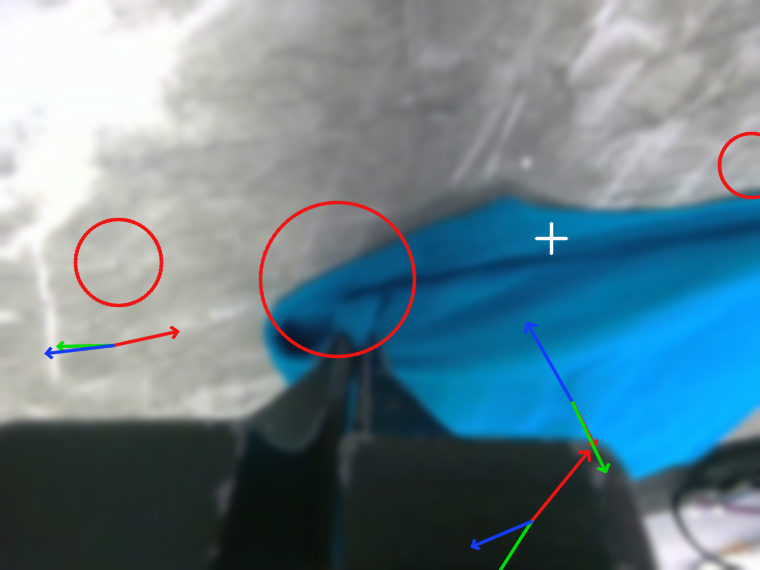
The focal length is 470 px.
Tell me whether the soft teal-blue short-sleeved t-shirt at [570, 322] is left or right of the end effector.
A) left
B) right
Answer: B) right
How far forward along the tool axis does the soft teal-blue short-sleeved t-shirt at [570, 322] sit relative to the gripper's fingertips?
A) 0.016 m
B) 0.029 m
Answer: A) 0.016 m
